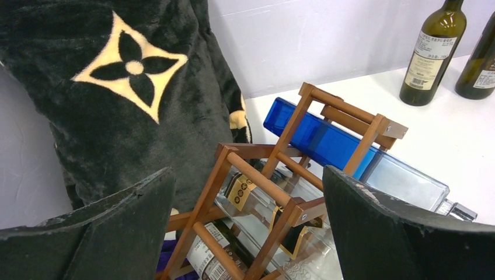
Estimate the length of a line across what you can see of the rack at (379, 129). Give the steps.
Actual span ≈ 12.8 cm
Opposite edges: (223, 143), (304, 223)
Span in the image = sqrt((304 - 223)^2 + (223 - 143)^2) = 114 px
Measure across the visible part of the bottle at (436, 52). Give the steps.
Actual span ≈ 7.6 cm
Opposite edges: (416, 43), (450, 59)
Span in the image = sqrt((450 - 416)^2 + (59 - 43)^2) = 38 px
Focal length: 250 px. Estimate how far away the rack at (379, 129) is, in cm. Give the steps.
Depth = focal length * actual span / span in the image = 250 * 12.8 / 114 = 28.1 cm
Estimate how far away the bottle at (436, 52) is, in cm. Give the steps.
Depth = focal length * actual span / span in the image = 250 * 7.6 / 38 = 50.0 cm
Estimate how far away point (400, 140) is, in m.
0.558
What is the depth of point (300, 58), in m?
0.693
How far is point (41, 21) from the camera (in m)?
0.320
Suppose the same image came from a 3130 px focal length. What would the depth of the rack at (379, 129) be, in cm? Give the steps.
Depth = focal length * actual span / span in the image = 3130 * 12.8 / 114 = 351.4 cm
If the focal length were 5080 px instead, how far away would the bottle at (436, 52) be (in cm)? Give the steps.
Depth = focal length * actual span / span in the image = 5080 * 7.6 / 38 = 1016.0 cm
